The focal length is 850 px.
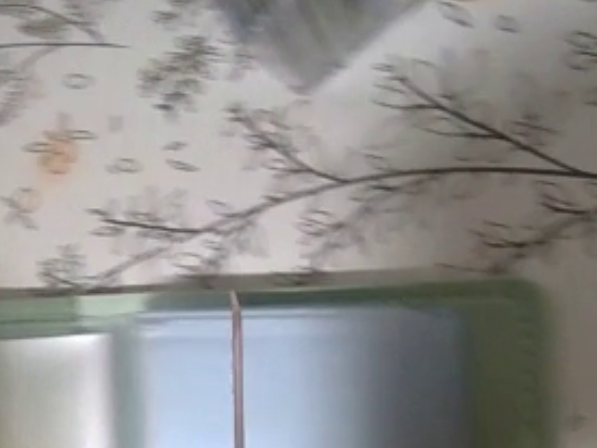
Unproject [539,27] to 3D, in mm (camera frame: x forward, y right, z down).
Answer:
(148, 40, -32)

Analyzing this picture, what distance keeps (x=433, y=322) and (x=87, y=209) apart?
0.270 ft

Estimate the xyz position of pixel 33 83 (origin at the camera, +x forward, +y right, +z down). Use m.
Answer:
(0.197, -0.061, -0.032)

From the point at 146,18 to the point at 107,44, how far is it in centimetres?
1.1

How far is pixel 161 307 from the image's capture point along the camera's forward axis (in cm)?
18.0

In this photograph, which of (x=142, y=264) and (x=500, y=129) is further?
(x=142, y=264)

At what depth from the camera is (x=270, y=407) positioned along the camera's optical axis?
0.167 m

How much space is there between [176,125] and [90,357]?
5.6cm

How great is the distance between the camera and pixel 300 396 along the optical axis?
0.165 m

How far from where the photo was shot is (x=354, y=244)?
162 millimetres

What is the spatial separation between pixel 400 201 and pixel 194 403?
0.061 meters

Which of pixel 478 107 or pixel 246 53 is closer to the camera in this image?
pixel 478 107

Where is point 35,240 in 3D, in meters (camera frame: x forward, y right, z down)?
(0.196, -0.062, 0.004)

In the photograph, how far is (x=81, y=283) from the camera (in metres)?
0.190

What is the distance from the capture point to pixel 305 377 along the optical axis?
16.5cm

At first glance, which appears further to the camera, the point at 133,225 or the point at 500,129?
the point at 133,225

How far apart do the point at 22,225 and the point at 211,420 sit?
0.220ft

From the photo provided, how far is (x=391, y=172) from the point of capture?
159 millimetres

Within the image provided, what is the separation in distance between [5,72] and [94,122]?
30mm

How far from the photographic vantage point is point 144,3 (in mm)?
183

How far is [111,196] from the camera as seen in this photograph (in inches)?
7.35
